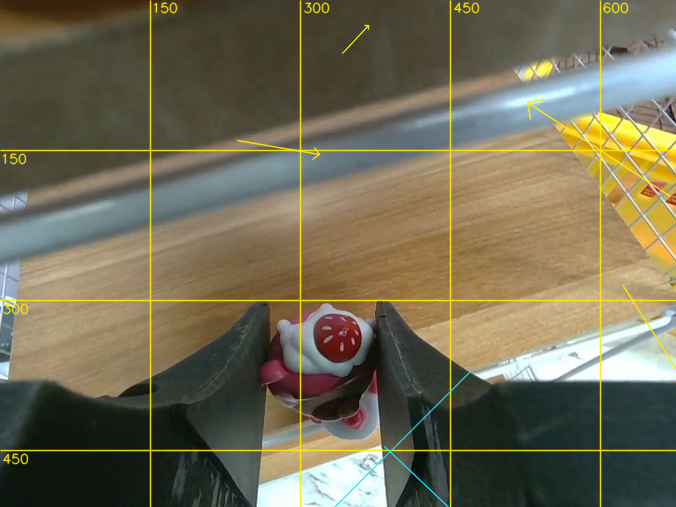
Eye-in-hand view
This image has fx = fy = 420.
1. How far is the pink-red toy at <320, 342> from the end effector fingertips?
0.03 meters.
